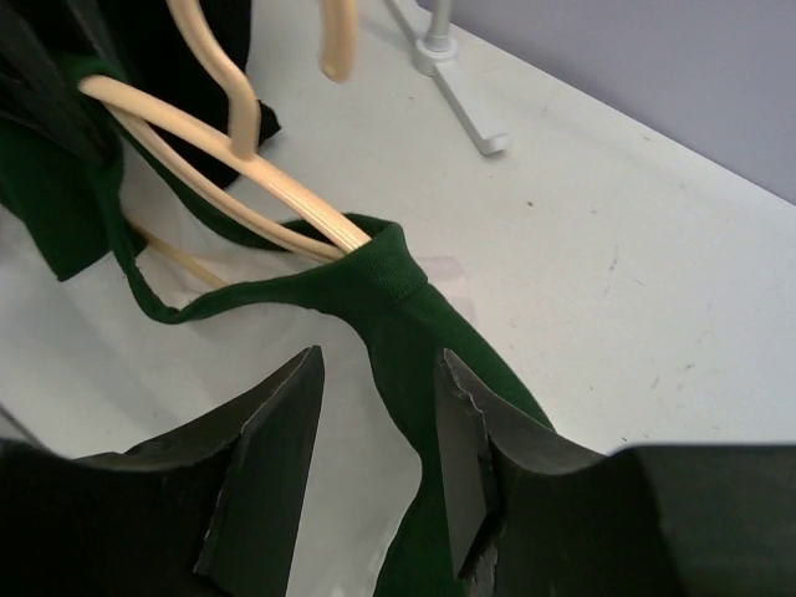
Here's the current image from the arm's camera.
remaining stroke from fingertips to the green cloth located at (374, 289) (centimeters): 3.6
